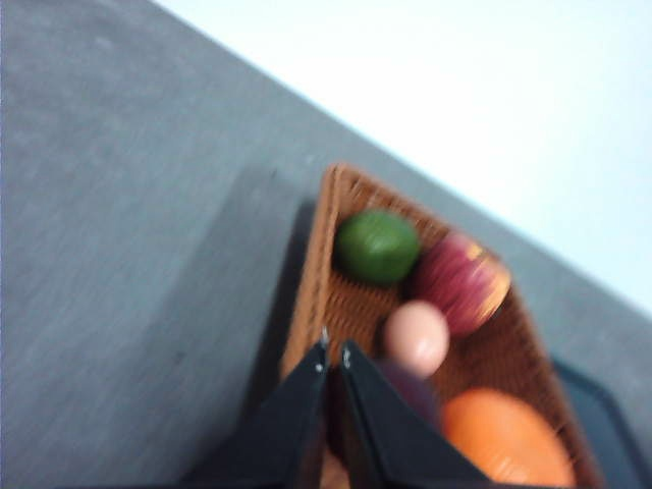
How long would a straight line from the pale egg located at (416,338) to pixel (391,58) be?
19.5 inches
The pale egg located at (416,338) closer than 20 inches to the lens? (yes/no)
yes
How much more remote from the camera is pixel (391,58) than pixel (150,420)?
17.9 inches
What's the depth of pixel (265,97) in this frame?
24.4 inches
